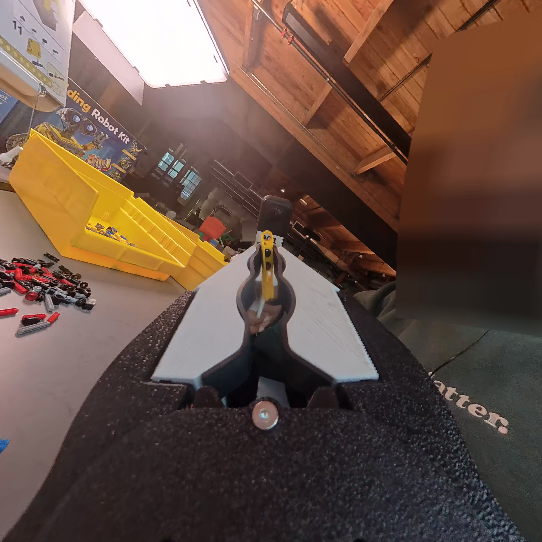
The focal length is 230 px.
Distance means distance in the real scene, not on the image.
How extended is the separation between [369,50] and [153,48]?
293.2cm

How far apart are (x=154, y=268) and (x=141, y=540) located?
0.432m

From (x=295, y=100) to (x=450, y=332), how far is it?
4.409m

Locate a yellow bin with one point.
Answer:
(88, 228)

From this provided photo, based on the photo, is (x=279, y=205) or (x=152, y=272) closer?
(x=279, y=205)

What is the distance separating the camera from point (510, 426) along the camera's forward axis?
0.612 ft

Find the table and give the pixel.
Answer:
[73,352]

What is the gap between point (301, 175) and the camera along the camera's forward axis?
163.76 inches

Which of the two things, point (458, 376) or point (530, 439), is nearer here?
point (530, 439)

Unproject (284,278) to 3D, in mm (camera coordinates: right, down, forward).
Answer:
(6, 3, 103)

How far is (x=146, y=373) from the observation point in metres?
0.065

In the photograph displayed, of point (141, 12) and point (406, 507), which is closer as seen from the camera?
point (406, 507)

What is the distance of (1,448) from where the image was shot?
0.095 metres

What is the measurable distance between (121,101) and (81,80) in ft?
0.312

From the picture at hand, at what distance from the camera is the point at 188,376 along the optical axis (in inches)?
2.52

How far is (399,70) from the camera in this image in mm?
2437

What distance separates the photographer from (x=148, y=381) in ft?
0.206

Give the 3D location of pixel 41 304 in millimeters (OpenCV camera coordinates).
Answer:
(-218, 32, 216)

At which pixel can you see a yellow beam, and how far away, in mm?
(267, 264), 142 mm

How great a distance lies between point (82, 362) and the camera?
19.0cm

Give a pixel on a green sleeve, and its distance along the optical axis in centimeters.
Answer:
(483, 381), 22.0 centimeters
